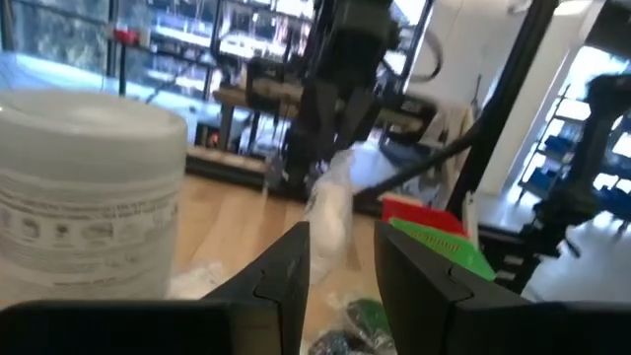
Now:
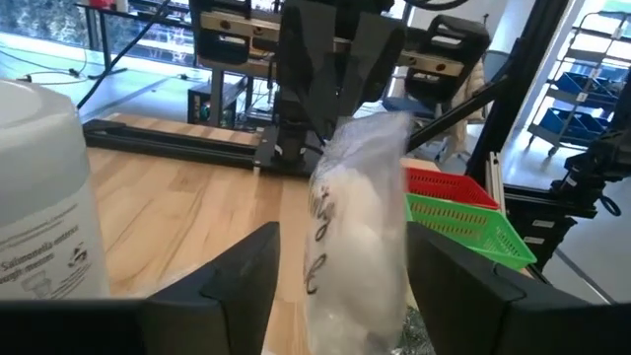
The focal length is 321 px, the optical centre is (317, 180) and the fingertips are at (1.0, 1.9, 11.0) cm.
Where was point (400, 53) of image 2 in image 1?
[378, 115]
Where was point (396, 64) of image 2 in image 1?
[376, 121]
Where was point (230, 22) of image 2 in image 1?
[270, 89]
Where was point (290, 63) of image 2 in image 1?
[306, 116]
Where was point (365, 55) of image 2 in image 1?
[354, 116]
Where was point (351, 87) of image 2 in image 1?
[344, 133]
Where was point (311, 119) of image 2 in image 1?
[316, 152]
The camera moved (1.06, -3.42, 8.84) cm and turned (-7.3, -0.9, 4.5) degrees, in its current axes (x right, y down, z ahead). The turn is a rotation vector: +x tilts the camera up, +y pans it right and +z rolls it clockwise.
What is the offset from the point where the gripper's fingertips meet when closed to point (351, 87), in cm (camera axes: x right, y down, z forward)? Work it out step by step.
Same point in image 1: (344, 133)
Lens distortion: too large to triangulate
Depth by eye ≈ 17.3 cm
Right of the camera = (x - centre x) × depth / focal length = (351 - 317) × 17.3 / 321 = 1.8 cm
Down from the camera = (y - centre y) × depth / focal length = (87 - 180) × 17.3 / 321 = -5.0 cm
From the fingertips = (right, down, depth) - fingertips = (1.8, -5.0, 17.3) - (1.0, 1.9, 11.0) = (0.8, -6.9, 6.3) cm
Between the fingers? no
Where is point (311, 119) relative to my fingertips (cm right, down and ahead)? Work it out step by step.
Same point in image 1: (316, 152)
Lens distortion: small
Without the rotation = (316, 152) rotated by (7.3, 0.9, -4.5) degrees = (317, 110)
Shift in y = 110 - 119 = -9 px, too small to triangulate
Depth by eye ≈ 17.4 cm
Right of the camera = (x - centre x) × depth / focal length = (311 - 317) × 17.4 / 321 = -0.3 cm
Down from the camera = (y - centre y) × depth / focal length = (119 - 180) × 17.4 / 321 = -3.3 cm
From the fingertips = (right, down, depth) - fingertips = (-0.3, -3.3, 17.4) - (1.0, 1.9, 11.0) = (-1.3, -5.2, 6.4) cm
Between the fingers? no
